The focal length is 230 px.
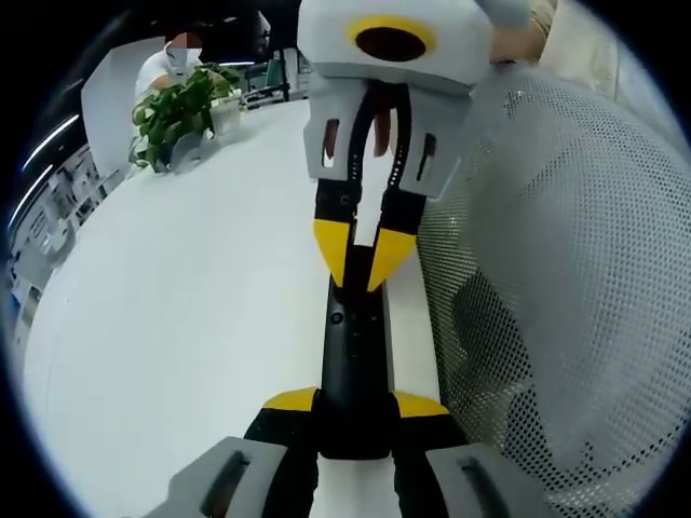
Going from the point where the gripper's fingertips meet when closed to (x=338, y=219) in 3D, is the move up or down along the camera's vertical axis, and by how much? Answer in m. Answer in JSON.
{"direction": "up", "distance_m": 0.084}

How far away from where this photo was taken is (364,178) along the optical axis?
11.56 inches

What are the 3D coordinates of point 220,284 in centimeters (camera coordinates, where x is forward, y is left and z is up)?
(17.9, 12.4, -0.5)

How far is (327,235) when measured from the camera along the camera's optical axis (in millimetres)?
131

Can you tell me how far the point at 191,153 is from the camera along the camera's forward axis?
14.95 inches

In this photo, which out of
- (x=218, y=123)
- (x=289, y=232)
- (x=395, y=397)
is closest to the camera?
(x=395, y=397)

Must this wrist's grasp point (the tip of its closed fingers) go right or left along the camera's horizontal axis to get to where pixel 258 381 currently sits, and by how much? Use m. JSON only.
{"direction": "left", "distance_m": 0.063}

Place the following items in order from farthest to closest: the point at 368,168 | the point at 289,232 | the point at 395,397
the point at 368,168
the point at 289,232
the point at 395,397

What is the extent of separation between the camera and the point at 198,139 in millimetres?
376

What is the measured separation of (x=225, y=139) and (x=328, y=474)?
714mm

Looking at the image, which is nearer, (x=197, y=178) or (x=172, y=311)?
(x=172, y=311)

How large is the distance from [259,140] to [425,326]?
0.571m

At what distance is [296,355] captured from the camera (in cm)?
14.2

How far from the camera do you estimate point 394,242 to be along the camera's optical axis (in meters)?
0.129

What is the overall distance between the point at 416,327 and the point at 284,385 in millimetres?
98

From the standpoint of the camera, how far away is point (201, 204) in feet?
0.891

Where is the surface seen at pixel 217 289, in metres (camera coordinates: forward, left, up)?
(0.175, 0.125, -0.010)

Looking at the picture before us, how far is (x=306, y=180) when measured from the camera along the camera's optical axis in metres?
0.291

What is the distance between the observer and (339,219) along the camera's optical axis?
126 mm

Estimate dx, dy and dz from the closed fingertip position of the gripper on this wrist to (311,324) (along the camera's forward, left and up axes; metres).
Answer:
(0.034, 0.031, 0.018)

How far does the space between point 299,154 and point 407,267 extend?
12.40 inches

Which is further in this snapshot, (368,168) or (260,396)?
(368,168)

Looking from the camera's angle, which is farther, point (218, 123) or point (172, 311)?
point (218, 123)

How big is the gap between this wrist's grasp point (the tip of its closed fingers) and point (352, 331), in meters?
0.025

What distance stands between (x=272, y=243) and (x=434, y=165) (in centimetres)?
16.4

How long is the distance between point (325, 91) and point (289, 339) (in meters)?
0.156

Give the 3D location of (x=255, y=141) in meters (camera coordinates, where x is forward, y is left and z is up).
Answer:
(0.459, 0.262, 0.346)
